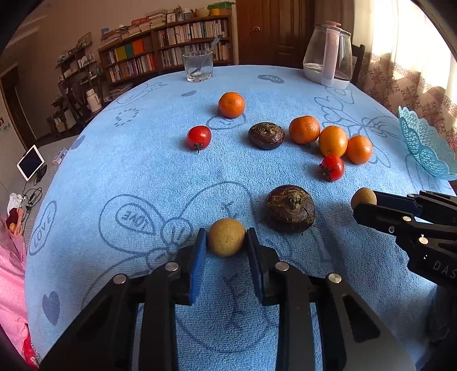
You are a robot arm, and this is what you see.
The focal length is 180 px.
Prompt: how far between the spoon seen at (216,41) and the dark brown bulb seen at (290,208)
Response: 15.7 in

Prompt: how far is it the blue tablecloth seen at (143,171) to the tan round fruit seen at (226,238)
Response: 5.0 in

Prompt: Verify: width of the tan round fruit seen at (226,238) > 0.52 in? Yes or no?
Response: Yes

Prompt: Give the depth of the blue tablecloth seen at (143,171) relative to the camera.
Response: 7.1 in

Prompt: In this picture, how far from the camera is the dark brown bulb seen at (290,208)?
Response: 4.8 in

